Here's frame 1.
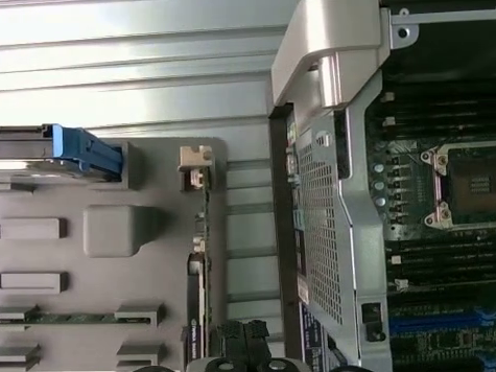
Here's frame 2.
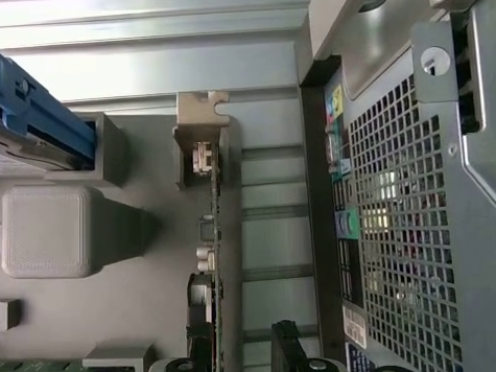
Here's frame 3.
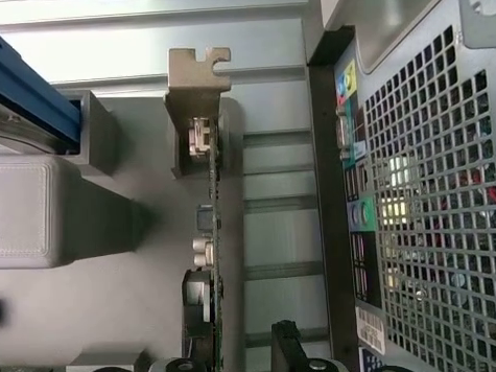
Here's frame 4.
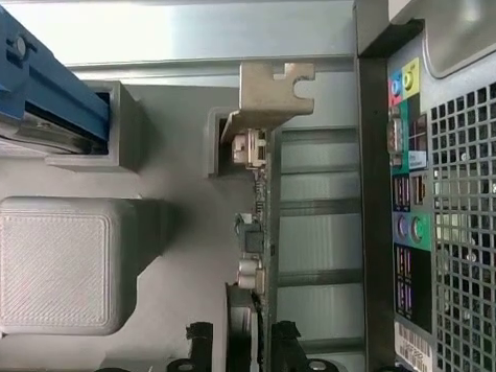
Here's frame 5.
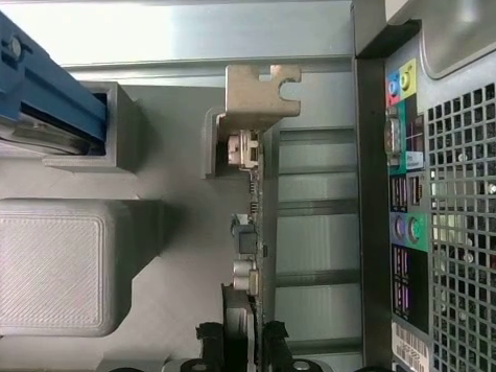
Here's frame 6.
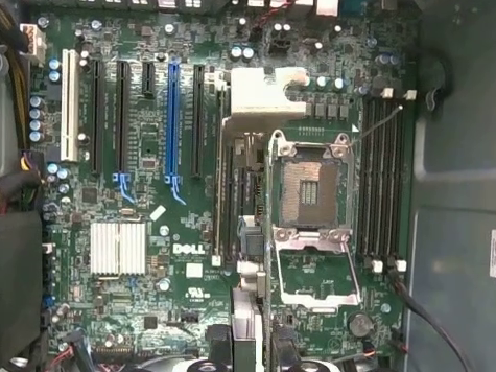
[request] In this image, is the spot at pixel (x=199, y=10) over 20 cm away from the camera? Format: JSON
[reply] {"value": true}
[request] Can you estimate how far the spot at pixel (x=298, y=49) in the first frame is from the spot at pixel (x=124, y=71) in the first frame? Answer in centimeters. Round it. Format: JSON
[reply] {"value_cm": 20}
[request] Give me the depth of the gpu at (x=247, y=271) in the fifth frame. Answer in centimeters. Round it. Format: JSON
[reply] {"value_cm": 15}
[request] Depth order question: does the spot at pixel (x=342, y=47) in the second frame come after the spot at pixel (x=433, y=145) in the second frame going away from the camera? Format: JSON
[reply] {"value": true}
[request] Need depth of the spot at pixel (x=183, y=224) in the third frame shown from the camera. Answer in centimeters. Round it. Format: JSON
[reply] {"value_cm": 24}
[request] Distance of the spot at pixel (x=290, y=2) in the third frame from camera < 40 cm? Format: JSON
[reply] {"value": true}
